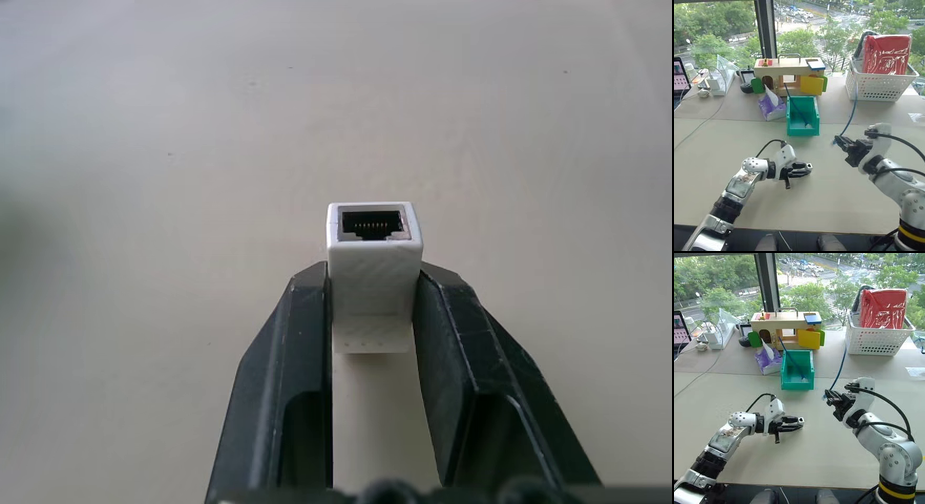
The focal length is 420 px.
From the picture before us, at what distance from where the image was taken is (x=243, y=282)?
0.395 feet

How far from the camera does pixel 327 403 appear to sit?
6.1cm

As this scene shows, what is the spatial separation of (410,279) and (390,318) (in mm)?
13

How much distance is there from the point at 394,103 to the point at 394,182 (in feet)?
0.171

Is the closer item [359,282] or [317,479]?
[317,479]

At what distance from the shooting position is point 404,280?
8.9 cm

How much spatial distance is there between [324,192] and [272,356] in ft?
0.303

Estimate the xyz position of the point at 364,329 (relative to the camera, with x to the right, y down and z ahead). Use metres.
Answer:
(0.007, 0.018, 0.098)

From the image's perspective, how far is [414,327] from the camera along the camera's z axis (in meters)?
0.094

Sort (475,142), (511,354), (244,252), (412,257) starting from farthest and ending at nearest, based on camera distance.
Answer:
(475,142), (244,252), (412,257), (511,354)

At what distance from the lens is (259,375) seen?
64 millimetres

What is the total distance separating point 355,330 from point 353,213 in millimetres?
28

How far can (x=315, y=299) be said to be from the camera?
7.7cm

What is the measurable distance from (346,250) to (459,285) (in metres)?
0.023

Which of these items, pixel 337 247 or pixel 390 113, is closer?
pixel 337 247

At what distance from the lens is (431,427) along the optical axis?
75mm

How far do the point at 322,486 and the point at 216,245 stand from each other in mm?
84

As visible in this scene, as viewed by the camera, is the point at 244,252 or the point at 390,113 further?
the point at 390,113

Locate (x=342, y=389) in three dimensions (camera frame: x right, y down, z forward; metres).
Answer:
(0.002, 0.032, 0.098)

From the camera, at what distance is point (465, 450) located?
0.065m

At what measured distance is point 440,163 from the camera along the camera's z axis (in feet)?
0.531

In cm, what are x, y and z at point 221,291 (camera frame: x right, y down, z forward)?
(-3.3, 1.1, 11.8)

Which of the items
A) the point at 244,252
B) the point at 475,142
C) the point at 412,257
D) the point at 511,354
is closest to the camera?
the point at 511,354
